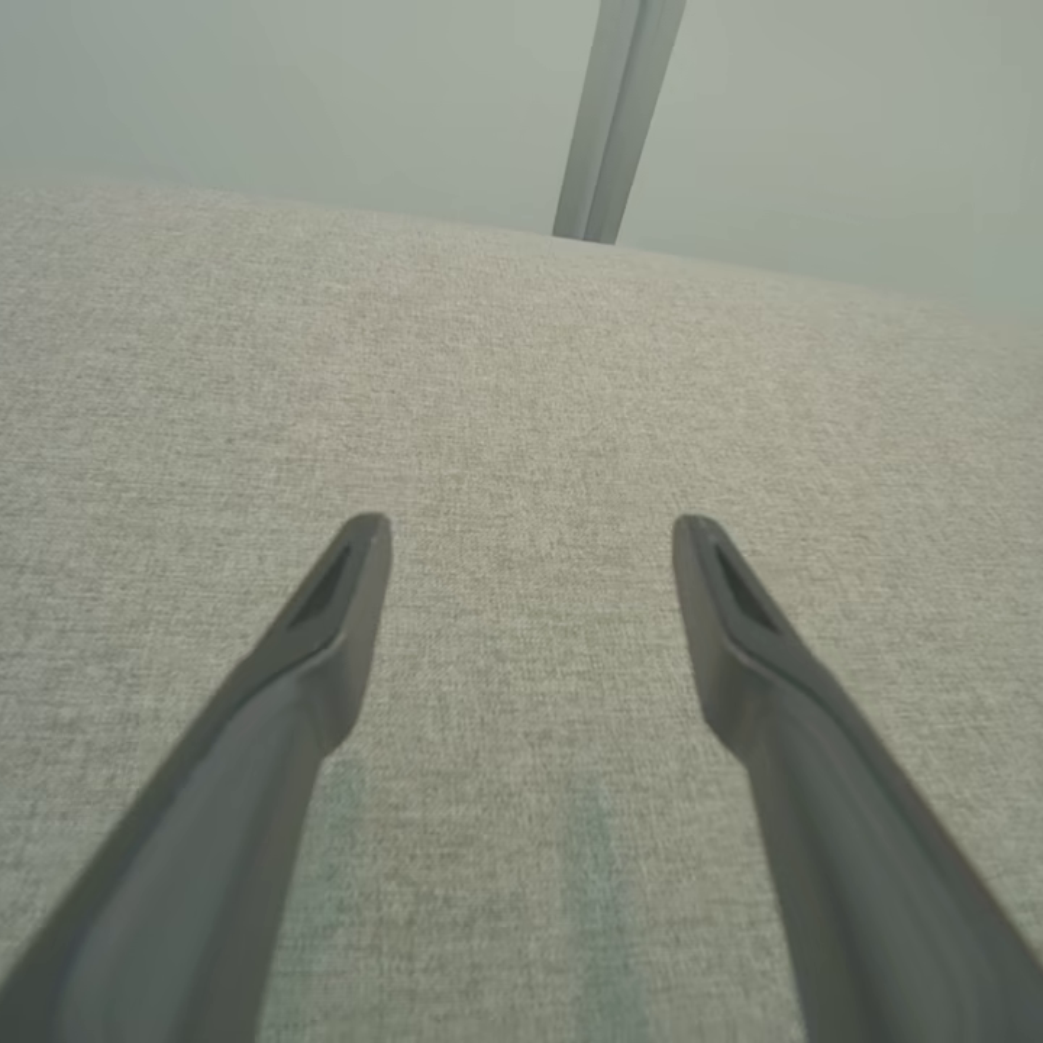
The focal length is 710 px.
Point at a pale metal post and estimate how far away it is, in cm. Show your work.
Pixel: (616, 116)
Edge pixels: (578, 109), (649, 124)
Size in pixels = √((649 - 578)² + (124 - 109)²) = 73 px
Physical size ≈ 6.7 cm
Depth = focal length · physical size / size in pixels = 710 · 6.7 / 73 = 65.2 cm
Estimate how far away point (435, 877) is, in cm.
12.4
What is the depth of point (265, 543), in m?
0.166
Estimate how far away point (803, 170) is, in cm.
65.4
